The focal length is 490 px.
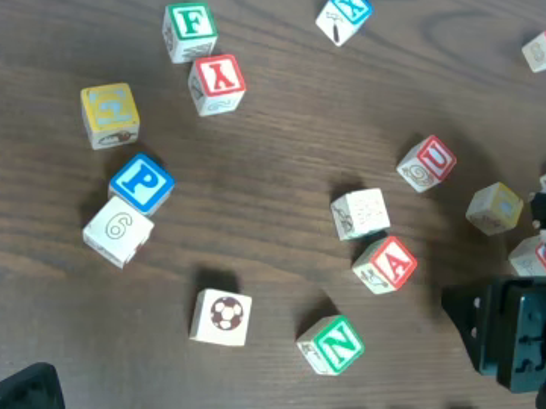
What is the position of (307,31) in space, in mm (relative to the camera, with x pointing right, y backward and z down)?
(30, -427, -149)

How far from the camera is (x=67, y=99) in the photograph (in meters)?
0.344

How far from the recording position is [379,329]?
368mm

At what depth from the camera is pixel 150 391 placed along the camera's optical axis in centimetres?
30.6

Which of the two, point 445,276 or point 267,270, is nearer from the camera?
point 267,270

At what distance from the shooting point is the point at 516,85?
1.619ft

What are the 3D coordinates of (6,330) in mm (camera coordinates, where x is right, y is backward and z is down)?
(-155, -292, 74)

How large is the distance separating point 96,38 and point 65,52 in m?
0.024

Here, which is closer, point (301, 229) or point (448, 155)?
point (301, 229)

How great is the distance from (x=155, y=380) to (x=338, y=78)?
0.280m

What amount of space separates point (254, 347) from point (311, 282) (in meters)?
0.064

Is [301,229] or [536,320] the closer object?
[536,320]

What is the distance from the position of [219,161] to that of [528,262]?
274 millimetres

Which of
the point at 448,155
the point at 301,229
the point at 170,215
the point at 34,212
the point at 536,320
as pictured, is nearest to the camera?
the point at 536,320

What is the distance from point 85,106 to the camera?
1.033 ft

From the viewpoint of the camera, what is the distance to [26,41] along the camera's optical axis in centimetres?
34.7

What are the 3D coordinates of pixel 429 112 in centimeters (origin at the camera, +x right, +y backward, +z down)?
(14.3, -44.5, -8.3)

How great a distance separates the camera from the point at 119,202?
30.3 cm

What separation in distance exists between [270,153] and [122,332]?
0.167m

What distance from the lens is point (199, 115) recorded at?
37.1cm

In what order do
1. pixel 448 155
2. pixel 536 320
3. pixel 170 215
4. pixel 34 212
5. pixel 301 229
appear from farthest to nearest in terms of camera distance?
pixel 448 155 > pixel 301 229 > pixel 170 215 > pixel 34 212 > pixel 536 320

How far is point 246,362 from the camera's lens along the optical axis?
0.330 meters

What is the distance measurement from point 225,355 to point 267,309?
4.3 centimetres
